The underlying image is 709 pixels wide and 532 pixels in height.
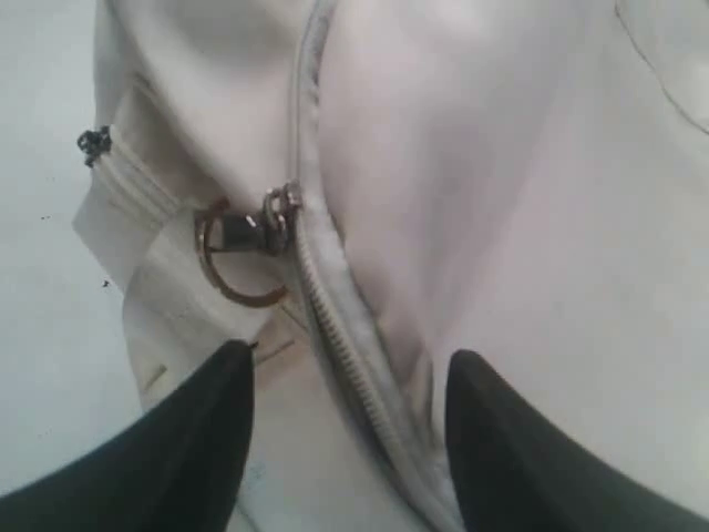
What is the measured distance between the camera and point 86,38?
31.5 centimetres

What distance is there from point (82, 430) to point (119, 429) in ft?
0.059

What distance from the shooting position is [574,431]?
25.8cm

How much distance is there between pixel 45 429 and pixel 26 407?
0.050 ft

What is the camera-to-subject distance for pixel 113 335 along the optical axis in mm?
292

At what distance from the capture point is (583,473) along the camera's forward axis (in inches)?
2.94

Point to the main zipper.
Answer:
(331, 320)

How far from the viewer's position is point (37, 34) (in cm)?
31.2

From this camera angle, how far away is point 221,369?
10.0cm

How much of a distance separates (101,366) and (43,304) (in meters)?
0.045

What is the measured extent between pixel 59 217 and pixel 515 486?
0.953 ft

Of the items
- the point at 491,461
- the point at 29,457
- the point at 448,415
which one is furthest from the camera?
the point at 29,457

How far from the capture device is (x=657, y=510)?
0.217 ft

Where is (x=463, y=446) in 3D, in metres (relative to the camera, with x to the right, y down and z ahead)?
(0.021, 0.038, 0.104)

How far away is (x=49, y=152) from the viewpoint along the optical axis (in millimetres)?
304

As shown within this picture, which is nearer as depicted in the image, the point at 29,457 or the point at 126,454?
the point at 126,454

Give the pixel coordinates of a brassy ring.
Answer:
[228, 267]

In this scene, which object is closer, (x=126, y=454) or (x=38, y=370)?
(x=126, y=454)

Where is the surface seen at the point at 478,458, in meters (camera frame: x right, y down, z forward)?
(0.022, 0.038, 0.096)
